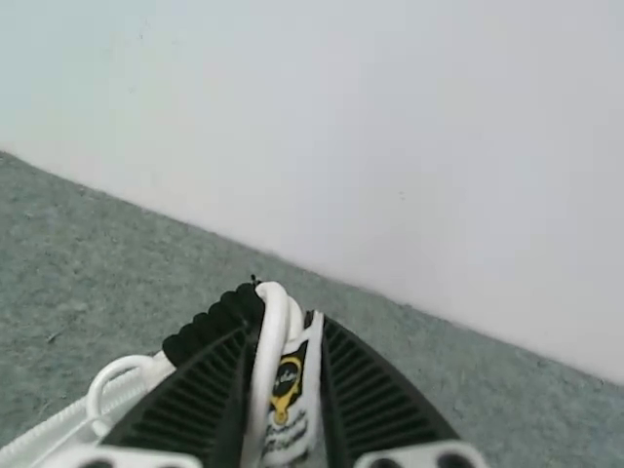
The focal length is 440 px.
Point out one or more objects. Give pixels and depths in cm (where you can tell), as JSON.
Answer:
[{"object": "printed tag", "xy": [287, 389], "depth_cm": 10.8}, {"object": "white cord", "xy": [272, 327]}, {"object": "white wall", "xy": [391, 118], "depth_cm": 38.0}]

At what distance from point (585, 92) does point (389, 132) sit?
15.5 cm

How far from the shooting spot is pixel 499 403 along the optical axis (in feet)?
1.500

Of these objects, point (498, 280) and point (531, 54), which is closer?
point (531, 54)

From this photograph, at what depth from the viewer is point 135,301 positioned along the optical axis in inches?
15.94

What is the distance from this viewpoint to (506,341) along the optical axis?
0.523 metres

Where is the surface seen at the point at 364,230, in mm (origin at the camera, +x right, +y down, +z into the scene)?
(46, -4, 465)

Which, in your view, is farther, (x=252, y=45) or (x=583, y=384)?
(x=583, y=384)

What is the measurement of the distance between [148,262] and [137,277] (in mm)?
21

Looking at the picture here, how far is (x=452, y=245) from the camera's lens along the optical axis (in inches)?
18.09

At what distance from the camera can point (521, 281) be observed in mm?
476

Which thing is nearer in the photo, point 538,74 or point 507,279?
point 538,74

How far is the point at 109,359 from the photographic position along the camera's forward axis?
1.188ft

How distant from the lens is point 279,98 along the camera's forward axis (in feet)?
1.257

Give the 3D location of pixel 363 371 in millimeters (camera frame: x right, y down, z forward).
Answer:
(10, 31, 99)

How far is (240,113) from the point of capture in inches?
15.65

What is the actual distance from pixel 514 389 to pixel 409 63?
356mm

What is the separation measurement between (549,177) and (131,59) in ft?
1.255
